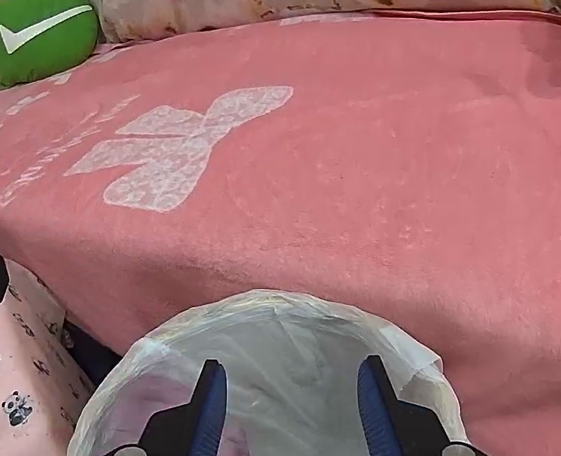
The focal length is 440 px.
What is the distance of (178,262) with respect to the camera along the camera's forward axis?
0.364m

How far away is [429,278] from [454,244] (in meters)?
0.037

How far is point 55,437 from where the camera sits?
0.280m

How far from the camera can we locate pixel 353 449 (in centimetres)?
37.8

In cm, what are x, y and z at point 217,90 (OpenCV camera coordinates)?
(-8.9, -19.4, 60.7)

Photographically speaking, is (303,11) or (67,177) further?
(303,11)

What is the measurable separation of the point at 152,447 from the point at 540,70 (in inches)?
23.58

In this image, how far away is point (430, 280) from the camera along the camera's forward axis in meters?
0.282

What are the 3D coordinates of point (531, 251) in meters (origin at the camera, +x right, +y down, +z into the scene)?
(0.176, 0.013, 0.279)

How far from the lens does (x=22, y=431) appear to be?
27.9 cm

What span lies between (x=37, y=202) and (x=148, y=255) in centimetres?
20.4

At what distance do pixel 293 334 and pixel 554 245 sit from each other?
207 millimetres

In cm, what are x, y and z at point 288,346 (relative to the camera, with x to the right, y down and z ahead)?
(0.6, 9.1, 33.8)

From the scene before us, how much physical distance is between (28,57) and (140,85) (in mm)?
570

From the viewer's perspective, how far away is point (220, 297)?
0.363 m

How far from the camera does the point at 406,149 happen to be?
15.76 inches

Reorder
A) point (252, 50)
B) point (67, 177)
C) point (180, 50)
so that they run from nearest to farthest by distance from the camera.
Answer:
point (67, 177)
point (252, 50)
point (180, 50)

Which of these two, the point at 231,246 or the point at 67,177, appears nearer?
the point at 231,246

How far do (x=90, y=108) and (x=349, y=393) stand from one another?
24.88 inches

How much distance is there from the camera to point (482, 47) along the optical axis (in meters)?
0.572

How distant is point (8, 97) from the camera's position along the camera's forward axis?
951mm

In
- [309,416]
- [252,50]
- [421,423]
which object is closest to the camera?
[421,423]

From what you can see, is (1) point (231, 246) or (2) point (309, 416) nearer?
(1) point (231, 246)
